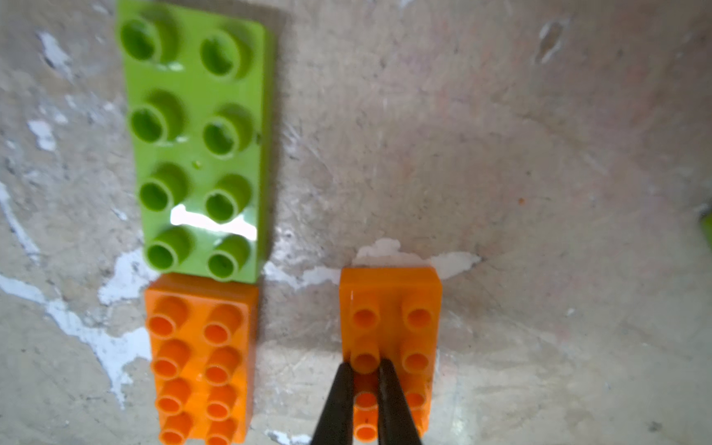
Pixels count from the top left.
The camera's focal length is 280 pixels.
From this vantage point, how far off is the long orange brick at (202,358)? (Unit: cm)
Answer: around 9.6 cm
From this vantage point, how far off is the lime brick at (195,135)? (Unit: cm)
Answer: around 6.9 cm
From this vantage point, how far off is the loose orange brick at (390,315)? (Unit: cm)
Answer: around 8.8 cm
